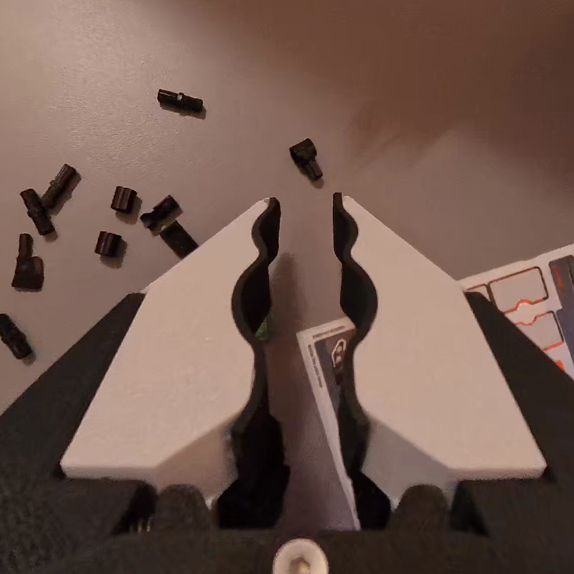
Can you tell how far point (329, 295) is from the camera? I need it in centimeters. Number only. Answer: 17.8
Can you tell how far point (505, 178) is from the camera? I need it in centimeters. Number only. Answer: 18.9
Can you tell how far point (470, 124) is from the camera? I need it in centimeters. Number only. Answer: 18.8
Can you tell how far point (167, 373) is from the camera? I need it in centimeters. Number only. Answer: 7.9
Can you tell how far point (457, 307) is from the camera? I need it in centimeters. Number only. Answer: 9.0
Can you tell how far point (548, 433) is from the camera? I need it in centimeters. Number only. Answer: 6.9
